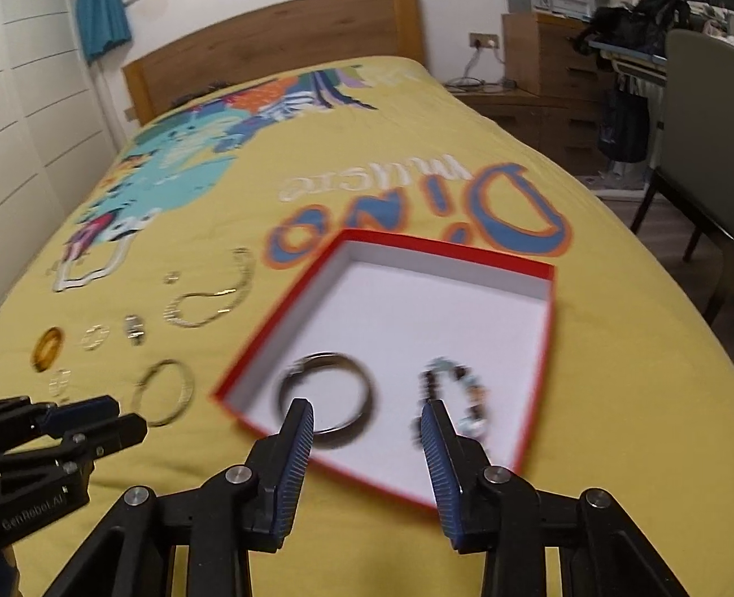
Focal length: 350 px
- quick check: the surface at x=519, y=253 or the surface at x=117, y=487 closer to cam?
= surface at x=117, y=487
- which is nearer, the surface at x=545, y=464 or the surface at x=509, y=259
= surface at x=545, y=464
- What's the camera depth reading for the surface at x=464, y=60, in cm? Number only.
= 146.9
